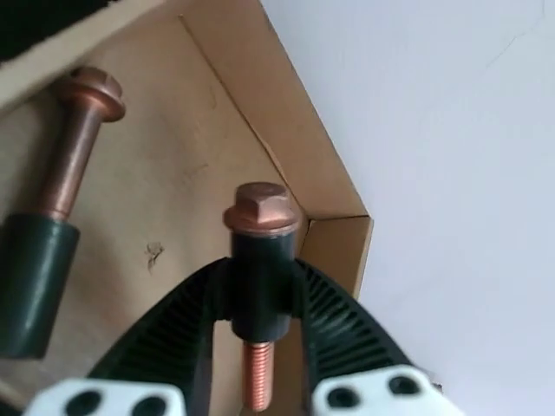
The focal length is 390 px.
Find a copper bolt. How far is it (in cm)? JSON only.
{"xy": [91, 94], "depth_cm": 11.2}
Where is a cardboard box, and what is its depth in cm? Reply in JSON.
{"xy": [220, 117], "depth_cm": 18.2}
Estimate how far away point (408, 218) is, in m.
0.235
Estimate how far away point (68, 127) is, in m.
0.111
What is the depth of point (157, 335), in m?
0.092
